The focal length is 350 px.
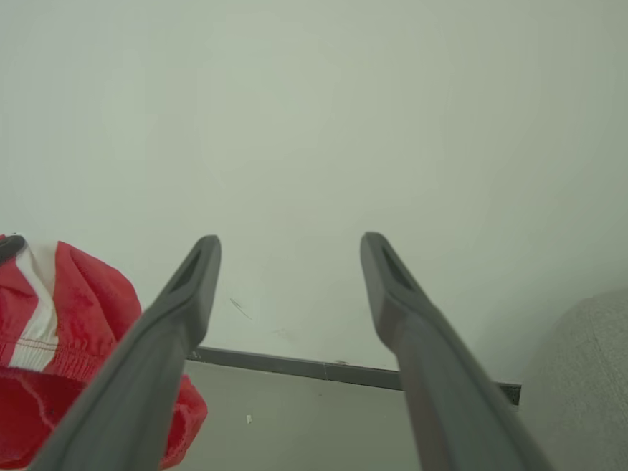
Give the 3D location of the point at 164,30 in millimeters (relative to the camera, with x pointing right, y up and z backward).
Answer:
(-199, 277, -448)

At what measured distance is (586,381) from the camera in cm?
31.0

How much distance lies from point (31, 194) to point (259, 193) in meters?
0.53

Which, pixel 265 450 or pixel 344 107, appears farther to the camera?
pixel 265 450

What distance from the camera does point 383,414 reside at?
0.64 meters

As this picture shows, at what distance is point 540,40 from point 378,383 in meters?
0.57

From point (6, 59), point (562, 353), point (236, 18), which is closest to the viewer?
point (562, 353)

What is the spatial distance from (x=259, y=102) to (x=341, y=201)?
175 mm

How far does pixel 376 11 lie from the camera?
38.5 centimetres

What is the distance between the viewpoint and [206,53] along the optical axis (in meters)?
0.45

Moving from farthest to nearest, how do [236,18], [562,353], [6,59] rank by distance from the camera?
[6,59], [236,18], [562,353]

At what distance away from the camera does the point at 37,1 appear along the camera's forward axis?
1.507 ft

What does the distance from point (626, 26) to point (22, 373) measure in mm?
560

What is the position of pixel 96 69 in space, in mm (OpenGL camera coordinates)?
(-331, 256, -497)

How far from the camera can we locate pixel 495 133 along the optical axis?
415mm

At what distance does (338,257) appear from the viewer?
557mm

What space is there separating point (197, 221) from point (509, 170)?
458 mm

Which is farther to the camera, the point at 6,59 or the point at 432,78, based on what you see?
the point at 6,59

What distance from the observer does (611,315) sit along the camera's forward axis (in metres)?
0.34

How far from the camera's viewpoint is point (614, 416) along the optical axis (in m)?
0.27

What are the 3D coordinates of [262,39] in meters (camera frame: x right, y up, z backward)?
(-0.063, 0.243, -0.426)

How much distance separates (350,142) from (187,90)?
0.24 m
